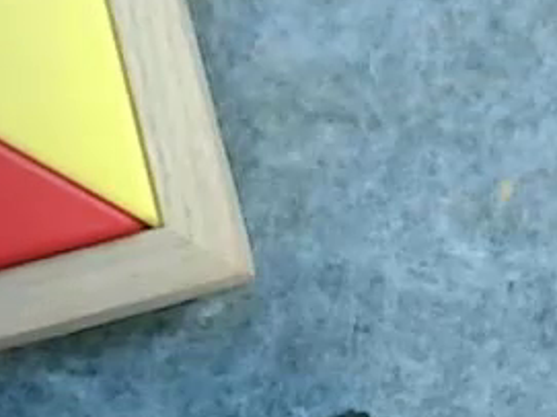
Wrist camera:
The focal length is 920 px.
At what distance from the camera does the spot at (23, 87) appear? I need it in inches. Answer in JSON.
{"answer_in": 5.6}
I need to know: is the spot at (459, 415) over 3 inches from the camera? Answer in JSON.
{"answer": true}
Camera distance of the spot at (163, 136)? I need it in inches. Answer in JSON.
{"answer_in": 5.5}
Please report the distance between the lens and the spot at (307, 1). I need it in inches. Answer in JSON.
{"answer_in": 5.9}
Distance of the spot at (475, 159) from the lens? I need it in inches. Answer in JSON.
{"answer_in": 5.5}
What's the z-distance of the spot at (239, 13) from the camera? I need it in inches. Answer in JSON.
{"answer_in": 5.9}
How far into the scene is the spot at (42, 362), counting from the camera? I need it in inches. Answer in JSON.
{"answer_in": 5.7}
